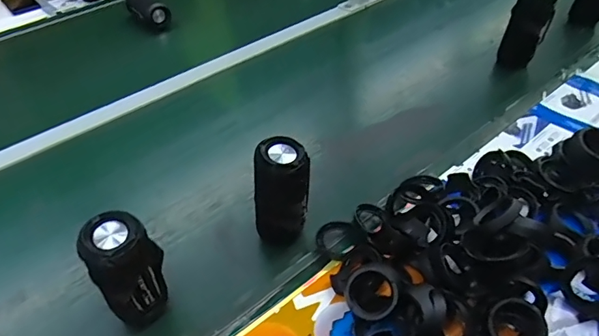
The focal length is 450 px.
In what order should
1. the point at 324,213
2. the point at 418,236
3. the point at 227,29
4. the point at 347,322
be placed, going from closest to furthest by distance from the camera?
the point at 347,322
the point at 418,236
the point at 324,213
the point at 227,29

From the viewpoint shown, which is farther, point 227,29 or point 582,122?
point 227,29

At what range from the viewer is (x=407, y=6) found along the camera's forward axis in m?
1.158

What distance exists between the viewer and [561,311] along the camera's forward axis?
1.706ft

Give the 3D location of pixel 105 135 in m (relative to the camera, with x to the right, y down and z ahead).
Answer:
(-0.381, -0.063, 0.876)

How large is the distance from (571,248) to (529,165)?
14.0 cm

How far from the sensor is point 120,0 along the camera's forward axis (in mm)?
1196

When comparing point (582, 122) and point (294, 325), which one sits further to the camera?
point (582, 122)

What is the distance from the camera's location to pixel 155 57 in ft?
3.916

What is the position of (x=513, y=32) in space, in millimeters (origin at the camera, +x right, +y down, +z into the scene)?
(412, -261, 908)

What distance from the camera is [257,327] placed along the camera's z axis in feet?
1.663

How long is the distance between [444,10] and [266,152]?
2.558 ft

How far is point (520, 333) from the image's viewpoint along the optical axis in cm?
47.4

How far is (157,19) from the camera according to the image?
1155 mm

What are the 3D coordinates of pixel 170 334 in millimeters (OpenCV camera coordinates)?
(-156, 201, 528)

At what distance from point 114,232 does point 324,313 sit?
0.250 m

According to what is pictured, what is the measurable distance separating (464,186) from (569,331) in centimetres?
21.4

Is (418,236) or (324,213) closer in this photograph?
(418,236)

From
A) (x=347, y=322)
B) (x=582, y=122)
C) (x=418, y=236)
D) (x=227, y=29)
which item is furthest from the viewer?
(x=227, y=29)

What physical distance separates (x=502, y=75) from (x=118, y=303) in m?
0.838

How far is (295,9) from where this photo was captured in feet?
6.172

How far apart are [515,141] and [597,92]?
22.6 cm

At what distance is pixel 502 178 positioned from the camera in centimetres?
62.3
